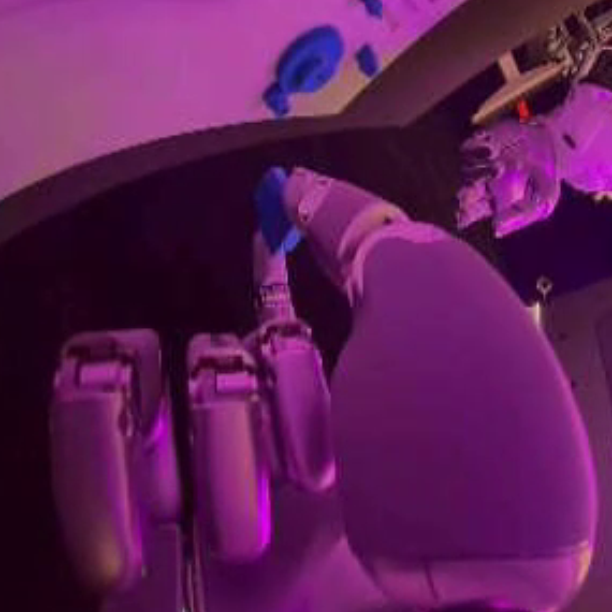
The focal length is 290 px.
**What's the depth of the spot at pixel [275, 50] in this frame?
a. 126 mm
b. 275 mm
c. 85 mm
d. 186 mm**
d

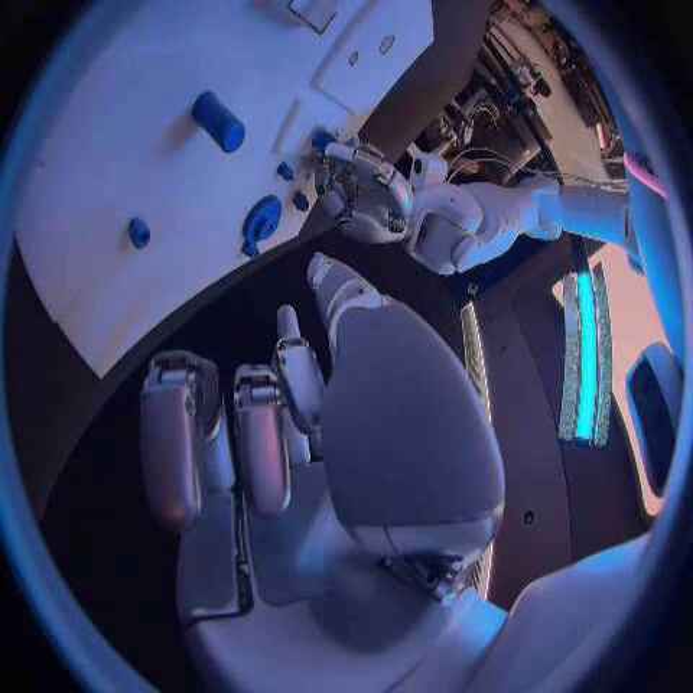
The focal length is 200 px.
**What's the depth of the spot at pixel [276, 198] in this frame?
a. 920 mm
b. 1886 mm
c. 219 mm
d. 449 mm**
c

